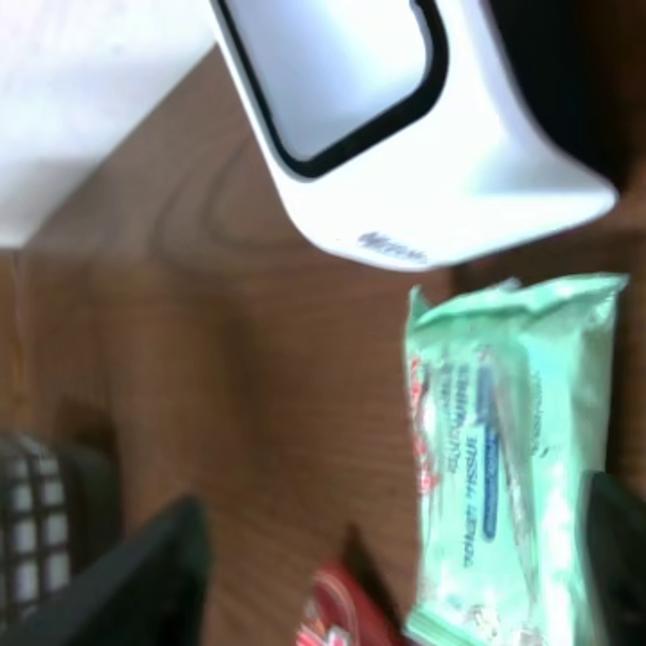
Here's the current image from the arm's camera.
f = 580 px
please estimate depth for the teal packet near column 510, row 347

Around 6.1 inches

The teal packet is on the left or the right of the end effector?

Right

